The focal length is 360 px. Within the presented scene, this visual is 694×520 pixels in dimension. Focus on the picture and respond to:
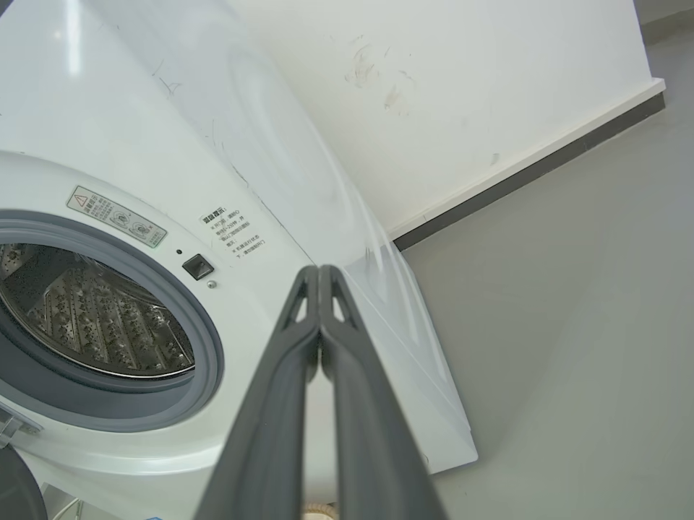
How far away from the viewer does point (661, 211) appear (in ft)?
2.19

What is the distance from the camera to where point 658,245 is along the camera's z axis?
0.62 meters

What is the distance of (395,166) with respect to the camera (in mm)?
922

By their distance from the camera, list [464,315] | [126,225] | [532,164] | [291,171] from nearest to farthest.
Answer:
[126,225] → [291,171] → [464,315] → [532,164]

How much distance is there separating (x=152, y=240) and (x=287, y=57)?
0.64 metres

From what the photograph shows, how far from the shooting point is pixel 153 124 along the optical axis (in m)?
0.24

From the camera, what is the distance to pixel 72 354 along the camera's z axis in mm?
530

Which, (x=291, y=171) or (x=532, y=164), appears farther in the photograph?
(x=532, y=164)

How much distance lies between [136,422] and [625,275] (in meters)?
0.80

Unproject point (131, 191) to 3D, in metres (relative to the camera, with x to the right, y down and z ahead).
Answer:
(-0.171, -0.054, 0.265)

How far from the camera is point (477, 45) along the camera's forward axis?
77.3cm

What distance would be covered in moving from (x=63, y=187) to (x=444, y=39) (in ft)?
2.57

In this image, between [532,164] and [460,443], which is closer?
[460,443]

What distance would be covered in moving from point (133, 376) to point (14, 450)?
0.18 m

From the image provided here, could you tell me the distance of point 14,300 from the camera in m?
0.47

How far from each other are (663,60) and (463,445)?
1.14 metres

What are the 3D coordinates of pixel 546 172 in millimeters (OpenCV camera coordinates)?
(495, -218, 920)

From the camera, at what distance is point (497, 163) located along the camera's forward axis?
3.000 ft

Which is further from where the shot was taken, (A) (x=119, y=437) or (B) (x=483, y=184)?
(B) (x=483, y=184)

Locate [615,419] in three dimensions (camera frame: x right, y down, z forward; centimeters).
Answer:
(35.4, 21.1, 48.6)

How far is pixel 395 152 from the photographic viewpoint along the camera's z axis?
90.2 cm

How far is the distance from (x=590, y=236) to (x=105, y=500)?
1.00 meters

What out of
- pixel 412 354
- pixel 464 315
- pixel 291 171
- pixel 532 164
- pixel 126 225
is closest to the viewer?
pixel 126 225
